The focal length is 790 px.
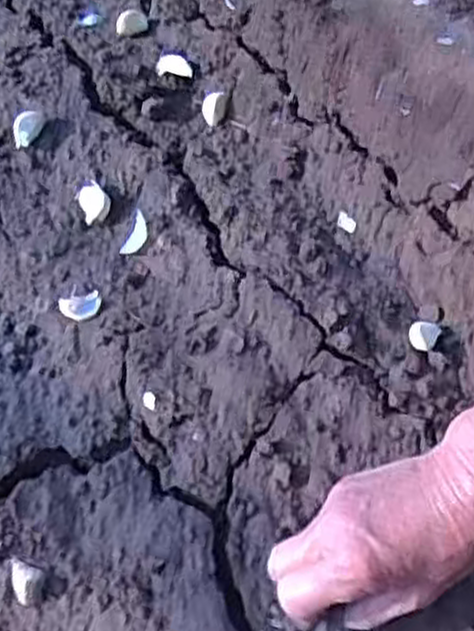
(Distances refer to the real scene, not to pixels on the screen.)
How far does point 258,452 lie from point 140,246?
20.7 cm

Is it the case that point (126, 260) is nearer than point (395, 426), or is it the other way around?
point (395, 426)

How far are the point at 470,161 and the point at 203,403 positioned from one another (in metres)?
0.272

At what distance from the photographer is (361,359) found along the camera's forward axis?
1.869 feet

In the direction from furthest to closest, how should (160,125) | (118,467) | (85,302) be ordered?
(160,125) → (85,302) → (118,467)

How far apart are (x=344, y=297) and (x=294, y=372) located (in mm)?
75

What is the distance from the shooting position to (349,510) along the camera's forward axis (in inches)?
16.62

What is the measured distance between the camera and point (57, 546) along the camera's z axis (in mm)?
529

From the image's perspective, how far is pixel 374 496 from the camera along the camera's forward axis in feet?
1.406

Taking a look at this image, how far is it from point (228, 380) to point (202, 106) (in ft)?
0.929

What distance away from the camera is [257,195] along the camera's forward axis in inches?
25.99

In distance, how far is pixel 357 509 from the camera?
0.422 metres

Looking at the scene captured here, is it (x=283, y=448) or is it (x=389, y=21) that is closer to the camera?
(x=283, y=448)

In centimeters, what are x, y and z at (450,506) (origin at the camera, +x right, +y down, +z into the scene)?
(10.9, 9.6, 41.3)

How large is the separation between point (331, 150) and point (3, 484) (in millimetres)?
358

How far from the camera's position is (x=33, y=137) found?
2.278ft

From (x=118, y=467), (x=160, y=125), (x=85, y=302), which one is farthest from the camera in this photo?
(x=160, y=125)

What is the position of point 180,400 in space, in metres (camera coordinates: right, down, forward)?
(-0.038, 0.057, 0.556)

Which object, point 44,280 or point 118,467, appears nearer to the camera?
point 118,467

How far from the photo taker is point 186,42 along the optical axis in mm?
742

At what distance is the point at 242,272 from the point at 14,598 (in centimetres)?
26.6

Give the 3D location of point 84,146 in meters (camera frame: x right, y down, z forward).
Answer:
(-0.136, -0.153, 0.698)

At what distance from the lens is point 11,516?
1.754ft
